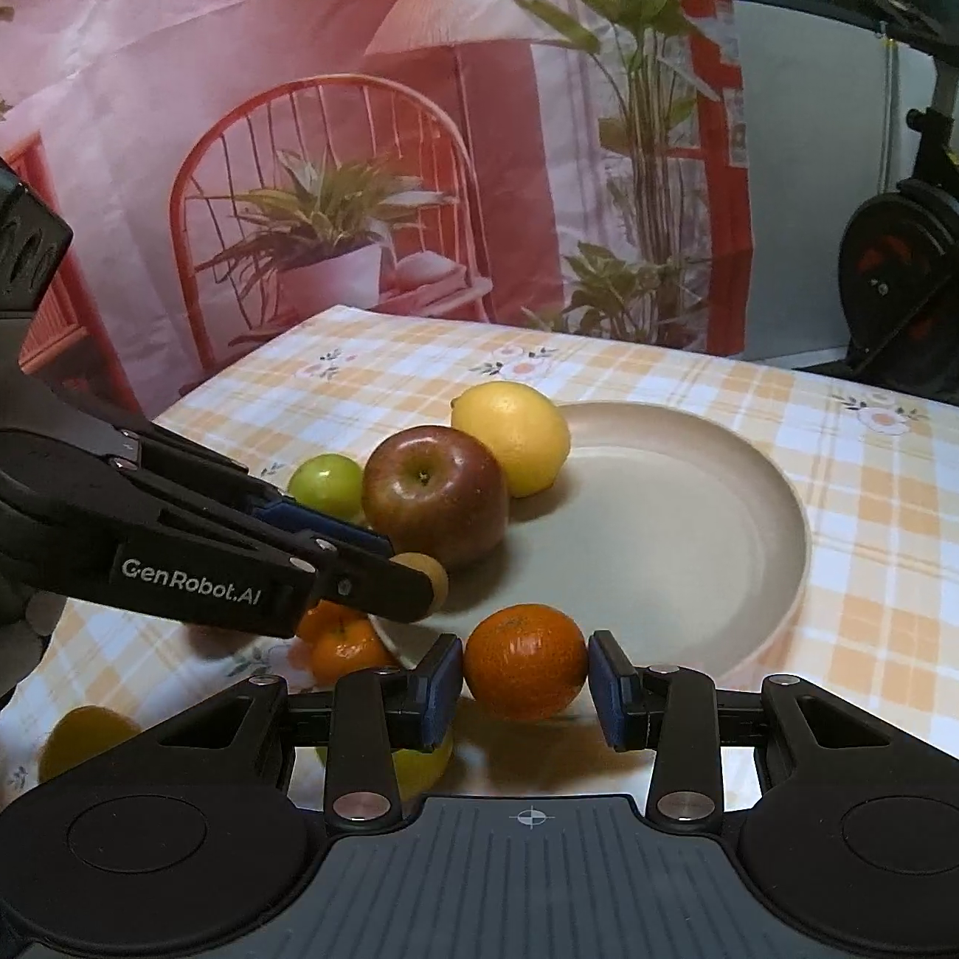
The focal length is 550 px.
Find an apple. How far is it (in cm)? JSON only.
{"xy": [433, 487], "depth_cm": 21.8}
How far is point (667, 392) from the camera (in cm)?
36.0
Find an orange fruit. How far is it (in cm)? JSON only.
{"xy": [527, 653], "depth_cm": 13.4}
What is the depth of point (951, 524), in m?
0.228
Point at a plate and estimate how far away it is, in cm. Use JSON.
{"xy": [667, 534], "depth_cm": 25.0}
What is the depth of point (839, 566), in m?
0.223
